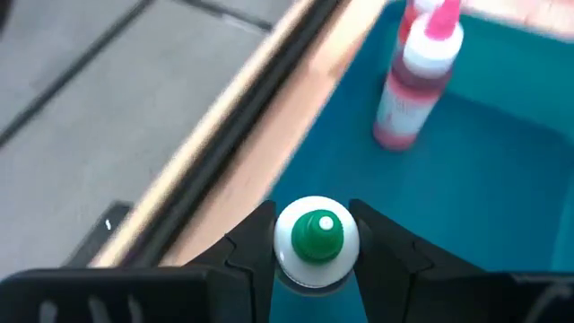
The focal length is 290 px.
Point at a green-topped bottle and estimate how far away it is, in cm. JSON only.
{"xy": [316, 238], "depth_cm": 7.9}
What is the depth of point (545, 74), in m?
0.205
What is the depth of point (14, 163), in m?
1.206
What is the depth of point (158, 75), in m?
1.348
